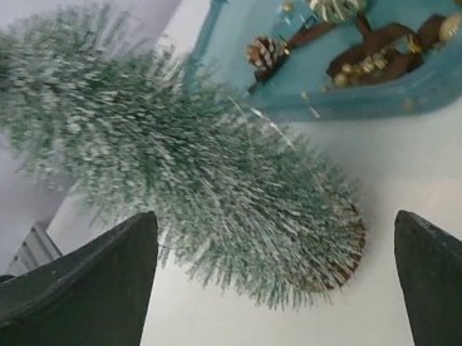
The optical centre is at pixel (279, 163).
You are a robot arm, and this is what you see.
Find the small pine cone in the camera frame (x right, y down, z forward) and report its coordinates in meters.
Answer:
[-0.015, -0.136, 0.608]
